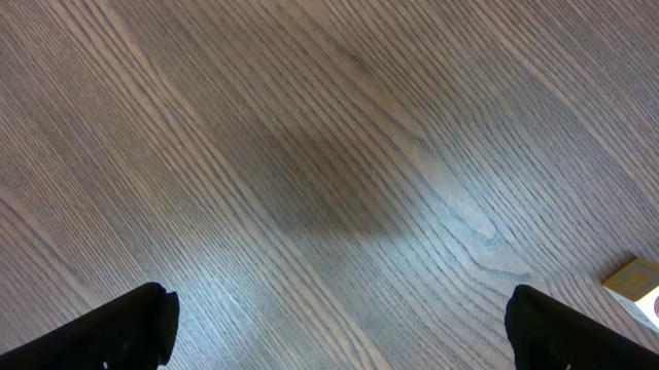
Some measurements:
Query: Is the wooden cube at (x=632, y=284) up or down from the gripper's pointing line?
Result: Go down.
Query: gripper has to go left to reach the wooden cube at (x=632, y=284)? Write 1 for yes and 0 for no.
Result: 0
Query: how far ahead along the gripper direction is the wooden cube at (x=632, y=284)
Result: The wooden cube at (x=632, y=284) is 92 millimeters ahead.
